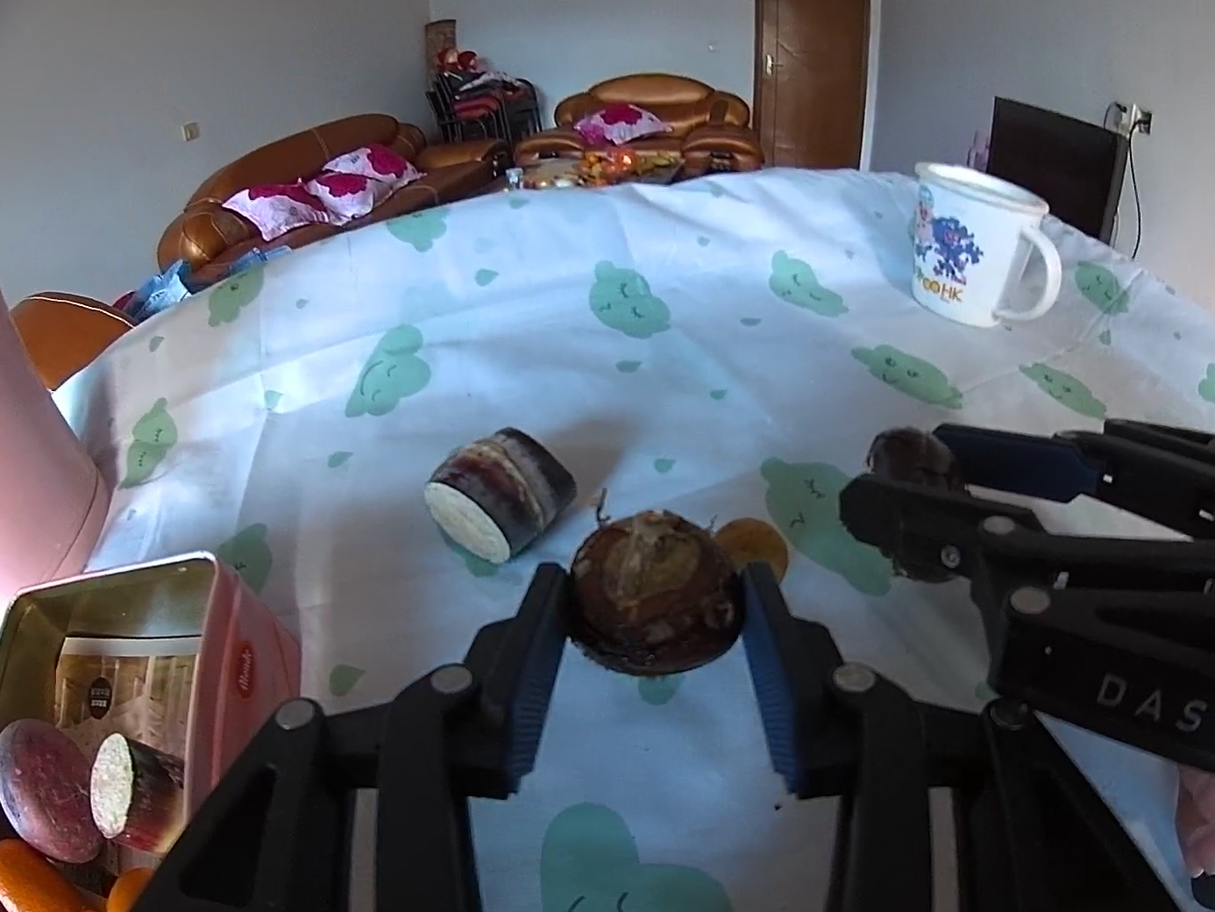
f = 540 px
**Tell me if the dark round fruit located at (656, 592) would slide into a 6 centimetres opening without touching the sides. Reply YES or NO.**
YES.

